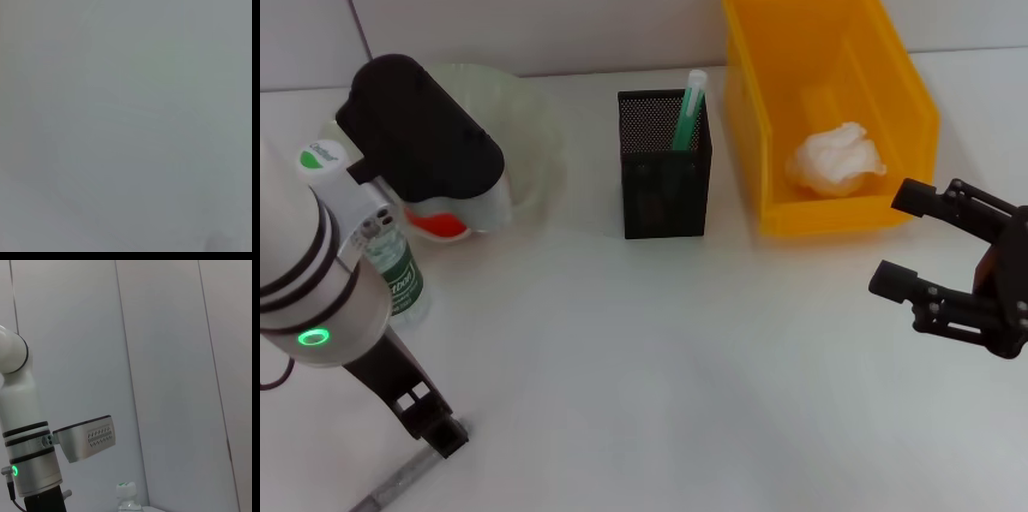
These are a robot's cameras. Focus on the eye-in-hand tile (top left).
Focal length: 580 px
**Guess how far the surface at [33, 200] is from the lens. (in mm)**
249

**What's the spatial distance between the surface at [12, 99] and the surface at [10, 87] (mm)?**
5

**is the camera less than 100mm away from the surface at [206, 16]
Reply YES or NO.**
NO

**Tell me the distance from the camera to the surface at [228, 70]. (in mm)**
250

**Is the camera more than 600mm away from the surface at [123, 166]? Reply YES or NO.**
NO

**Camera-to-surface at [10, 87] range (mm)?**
253

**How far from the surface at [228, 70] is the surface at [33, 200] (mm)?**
100

